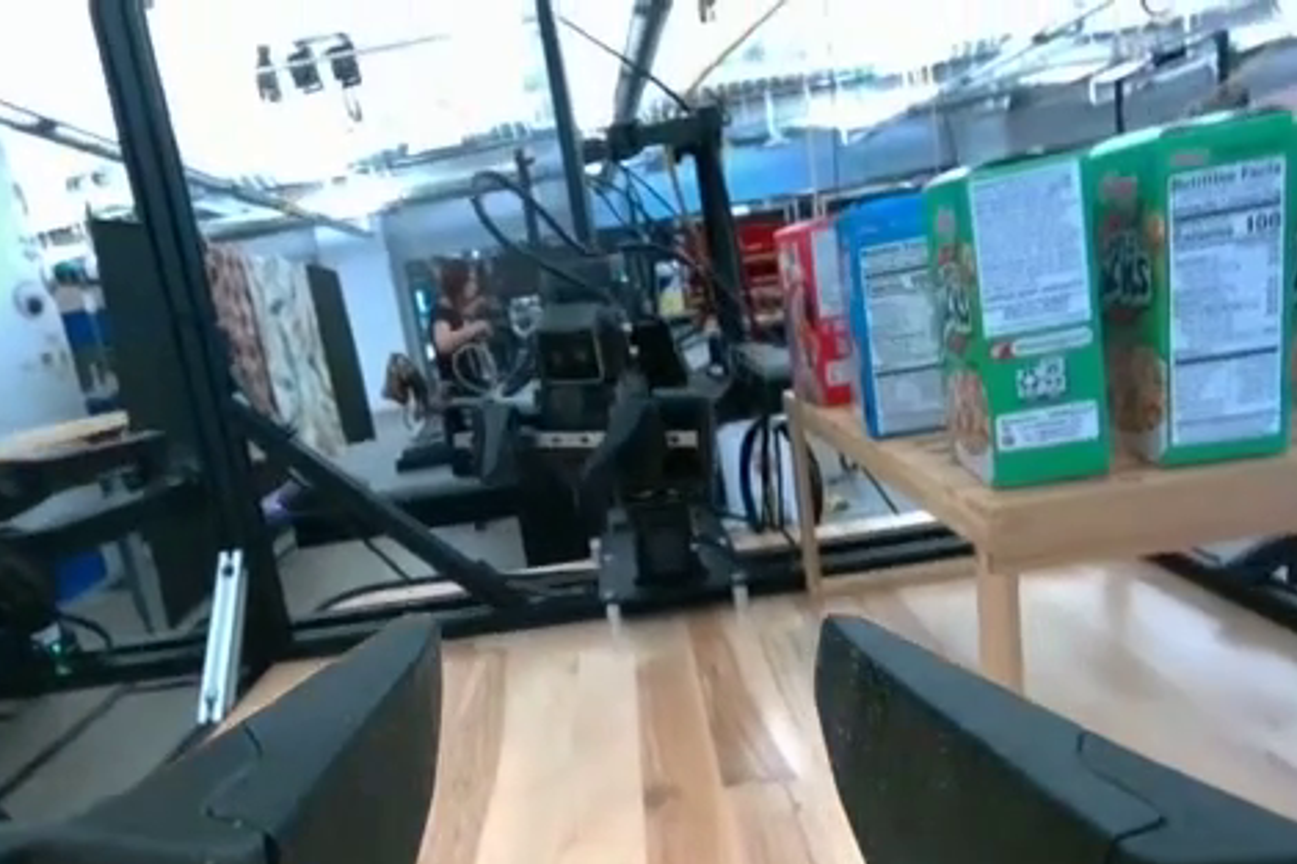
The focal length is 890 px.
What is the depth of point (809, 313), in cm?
60.8
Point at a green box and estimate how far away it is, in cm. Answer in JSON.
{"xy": [1193, 205], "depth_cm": 31.0}
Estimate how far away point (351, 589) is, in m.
0.94
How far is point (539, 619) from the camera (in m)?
0.79
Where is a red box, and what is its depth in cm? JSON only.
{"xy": [812, 274], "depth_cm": 59.3}
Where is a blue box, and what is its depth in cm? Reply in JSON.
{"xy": [881, 230], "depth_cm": 45.7}
